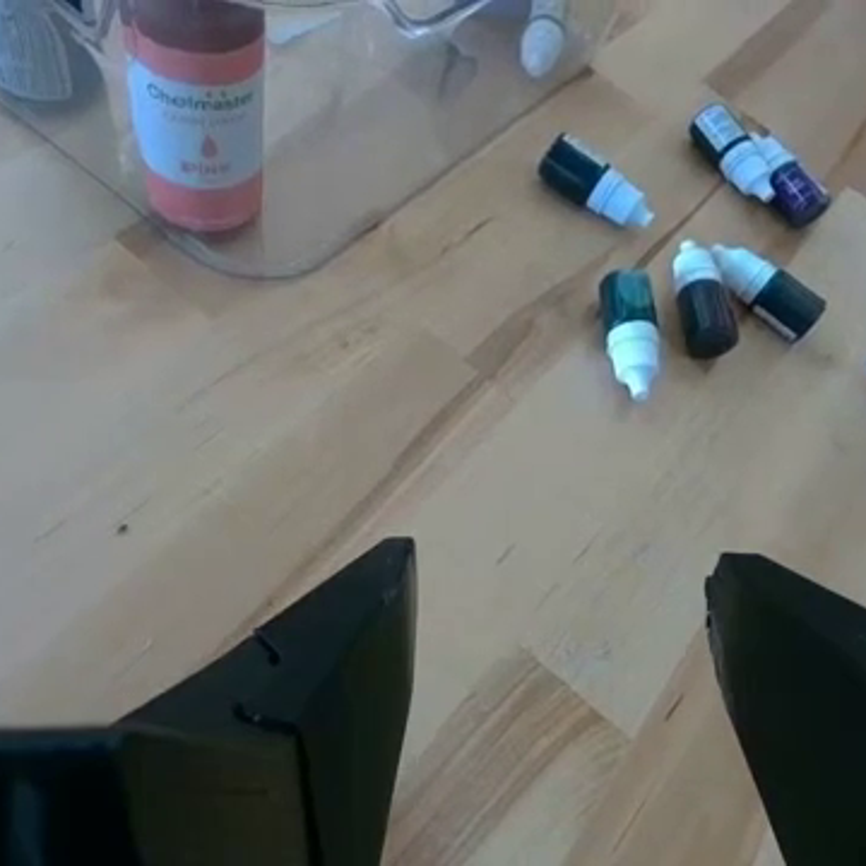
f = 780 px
Measuring in pixels up from the bottom edge of the photo, is the pink-labelled bottle @ (x=191, y=37) at a greater height than the dark bottle @ (x=710, y=323)? Return JSON.
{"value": "yes"}
Sliding the camera sideways to centre the dark bottle @ (x=710, y=323), which way should it move, left or right? Return JSON.
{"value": "right"}
If the image is cropped to the columns between its right edge and the dark bottle @ (x=710, y=323)'s center, is the pink-labelled bottle @ (x=191, y=37)'s center inside the crop? Return JSON.
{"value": "no"}
If the gripper must move toward the pink-labelled bottle @ (x=191, y=37), should it shift left or right in this view? Return JSON.
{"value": "left"}
